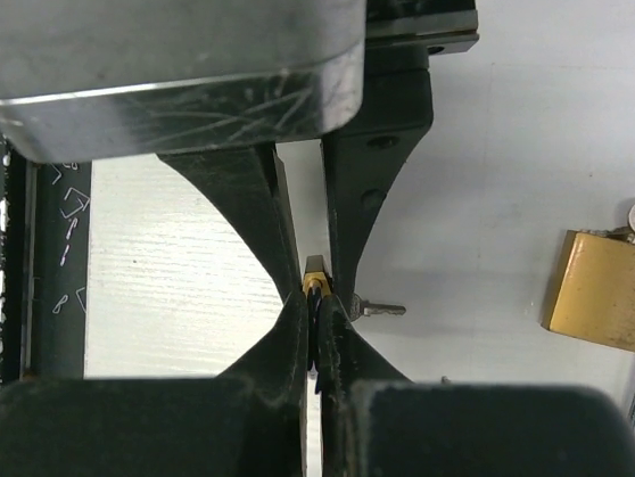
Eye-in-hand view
Question: How far from the camera would you say the spot at pixel (248, 290) is?
[A] 21.6 cm
[B] 32.0 cm
Answer: A

Question: What's the camera depth reading for the big brass padlock @ (616, 293)?
[A] 12.1 cm
[B] 18.5 cm
Answer: B

Question: what is distance of the spot at pixel (188, 360) to the camera
[A] 7.3 cm
[B] 21.9 cm
[C] 4.2 cm
[D] 12.6 cm
Answer: B

Question: i need the depth for the spot at pixel (121, 183)
[A] 14.1 cm
[B] 34.9 cm
[C] 22.2 cm
Answer: C

Question: In this picture, how far from the camera is the spot at pixel (594, 368)?
[A] 20.1 cm
[B] 38.9 cm
Answer: A

Question: what depth is the spot at pixel (520, 239) at
[A] 58.7 cm
[B] 20.5 cm
[C] 34.7 cm
Answer: B

Question: Determine the distance from the big brass padlock @ (616, 293) to the spot at pixel (594, 368).
[A] 2.5 cm
[B] 4.0 cm
Answer: B

